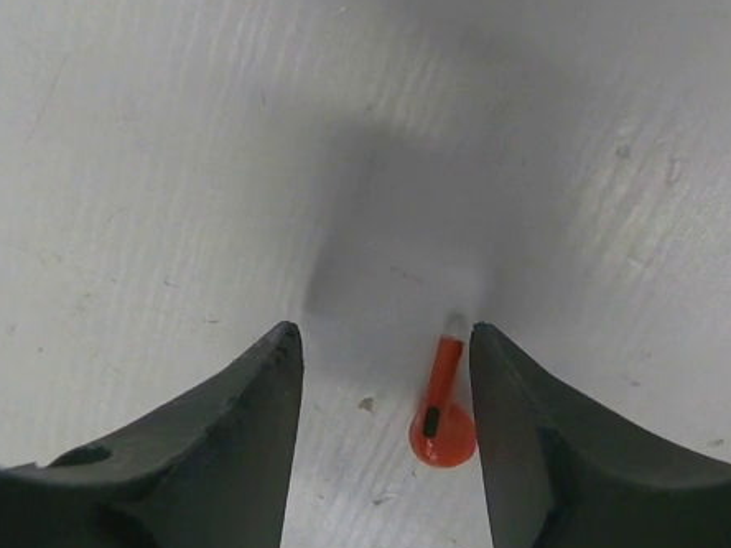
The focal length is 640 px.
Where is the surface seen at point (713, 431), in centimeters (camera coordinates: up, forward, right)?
(-3.8, 15.2, 8.4)

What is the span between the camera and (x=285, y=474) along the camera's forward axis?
126mm

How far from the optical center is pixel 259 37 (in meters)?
0.141

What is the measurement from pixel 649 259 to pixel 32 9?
0.152m

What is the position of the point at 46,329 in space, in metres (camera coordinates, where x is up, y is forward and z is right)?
(-0.015, 0.175, -0.085)

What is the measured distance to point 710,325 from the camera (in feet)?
0.471

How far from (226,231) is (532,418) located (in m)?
0.094

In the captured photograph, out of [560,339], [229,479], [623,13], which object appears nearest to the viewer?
[229,479]

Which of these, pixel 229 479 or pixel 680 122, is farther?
pixel 680 122

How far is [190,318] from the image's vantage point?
0.545 ft

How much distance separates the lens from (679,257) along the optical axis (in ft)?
0.460

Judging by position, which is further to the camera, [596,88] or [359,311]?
[359,311]

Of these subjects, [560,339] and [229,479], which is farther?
[560,339]

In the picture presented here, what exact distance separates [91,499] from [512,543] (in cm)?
7.1

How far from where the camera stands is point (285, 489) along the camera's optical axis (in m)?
0.127

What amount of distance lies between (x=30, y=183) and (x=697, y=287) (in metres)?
0.162

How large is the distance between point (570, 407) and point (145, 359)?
0.118m

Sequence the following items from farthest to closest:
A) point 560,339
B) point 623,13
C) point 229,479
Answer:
point 560,339, point 623,13, point 229,479

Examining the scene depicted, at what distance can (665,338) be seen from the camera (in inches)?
5.77

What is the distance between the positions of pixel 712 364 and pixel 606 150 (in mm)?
57

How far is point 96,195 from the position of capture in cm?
16.0

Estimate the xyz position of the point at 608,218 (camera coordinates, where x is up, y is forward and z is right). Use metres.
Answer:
(0.013, 0.140, 0.054)

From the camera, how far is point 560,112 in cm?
13.5
